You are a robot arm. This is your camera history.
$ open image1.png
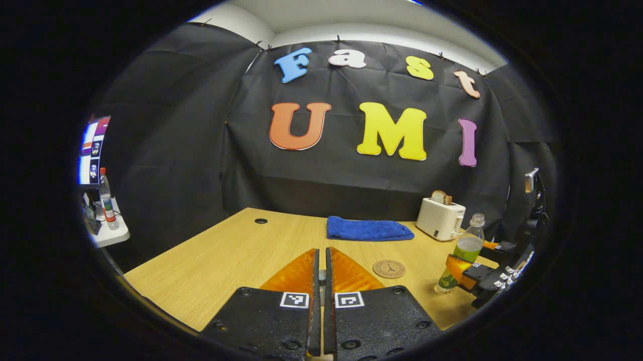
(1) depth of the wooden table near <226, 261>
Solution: approx. 287 mm
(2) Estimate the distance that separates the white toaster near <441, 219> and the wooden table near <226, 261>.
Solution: approx. 682 mm
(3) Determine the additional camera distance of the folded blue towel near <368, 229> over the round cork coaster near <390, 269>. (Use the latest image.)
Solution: approx. 230 mm
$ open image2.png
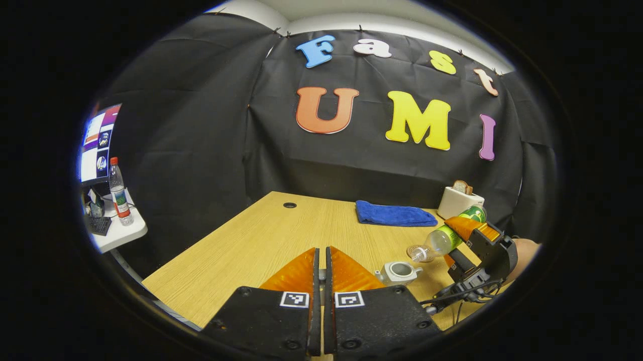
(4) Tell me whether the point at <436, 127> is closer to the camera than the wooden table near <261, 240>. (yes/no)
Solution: no
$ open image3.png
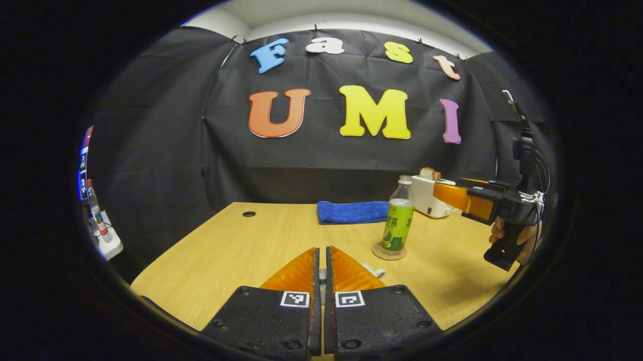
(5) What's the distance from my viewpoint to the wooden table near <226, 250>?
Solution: approx. 300 mm
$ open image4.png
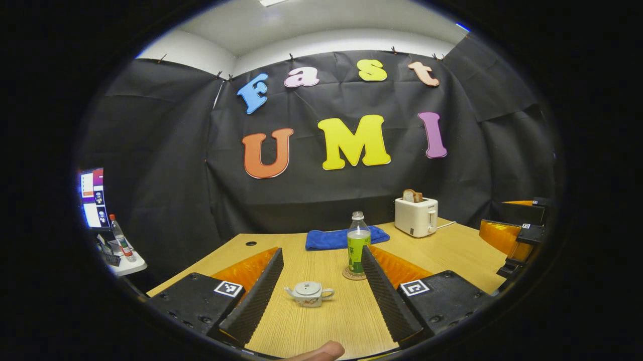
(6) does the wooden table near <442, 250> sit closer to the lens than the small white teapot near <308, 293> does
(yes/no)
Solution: no
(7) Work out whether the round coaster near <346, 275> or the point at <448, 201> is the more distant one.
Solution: the point at <448, 201>
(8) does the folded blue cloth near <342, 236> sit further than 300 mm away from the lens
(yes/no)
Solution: yes
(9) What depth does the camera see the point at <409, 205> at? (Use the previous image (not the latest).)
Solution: approx. 283 mm
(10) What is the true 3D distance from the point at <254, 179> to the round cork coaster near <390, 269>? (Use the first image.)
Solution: approx. 721 mm
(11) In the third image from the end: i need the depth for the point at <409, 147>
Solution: approx. 627 mm
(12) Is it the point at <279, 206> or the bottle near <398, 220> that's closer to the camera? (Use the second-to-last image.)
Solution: the bottle near <398, 220>
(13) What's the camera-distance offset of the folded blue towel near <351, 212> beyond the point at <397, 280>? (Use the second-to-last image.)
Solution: approx. 335 mm
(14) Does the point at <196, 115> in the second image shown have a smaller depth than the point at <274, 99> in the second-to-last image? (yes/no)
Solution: yes
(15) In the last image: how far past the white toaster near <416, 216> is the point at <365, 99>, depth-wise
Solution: approx. 228 mm
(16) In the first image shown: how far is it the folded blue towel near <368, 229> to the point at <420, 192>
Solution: approx. 326 mm
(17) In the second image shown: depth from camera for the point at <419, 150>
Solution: approx. 615 mm
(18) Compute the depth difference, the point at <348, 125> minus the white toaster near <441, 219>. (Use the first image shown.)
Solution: approx. 243 mm
